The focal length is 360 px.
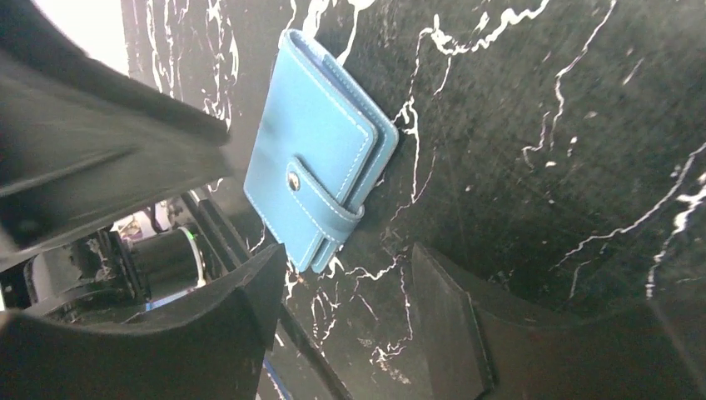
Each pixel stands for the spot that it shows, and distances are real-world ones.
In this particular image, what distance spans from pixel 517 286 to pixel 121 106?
0.515ft

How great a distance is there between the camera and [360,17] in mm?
148

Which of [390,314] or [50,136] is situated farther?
[390,314]

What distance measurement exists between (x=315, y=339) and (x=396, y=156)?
151mm

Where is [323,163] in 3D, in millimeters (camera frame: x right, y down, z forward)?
(-14, -18, 163)

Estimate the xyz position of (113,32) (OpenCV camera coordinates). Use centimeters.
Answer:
(-31.1, -22.1, 46.2)

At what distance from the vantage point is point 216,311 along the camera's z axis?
7.7 centimetres

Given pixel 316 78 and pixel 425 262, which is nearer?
pixel 425 262

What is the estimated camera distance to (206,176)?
0.152 metres

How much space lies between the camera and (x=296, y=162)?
0.173m

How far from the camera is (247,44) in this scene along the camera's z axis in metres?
0.219

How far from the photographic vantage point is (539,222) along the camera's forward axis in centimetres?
11.3

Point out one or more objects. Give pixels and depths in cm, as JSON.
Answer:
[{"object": "card holder", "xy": [320, 167], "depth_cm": 16.5}]

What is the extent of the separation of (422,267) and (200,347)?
79mm

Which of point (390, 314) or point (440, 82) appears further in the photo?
point (390, 314)

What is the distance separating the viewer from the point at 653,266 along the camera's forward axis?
9.4 centimetres

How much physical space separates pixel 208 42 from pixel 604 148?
258 millimetres

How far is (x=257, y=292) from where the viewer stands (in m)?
0.104
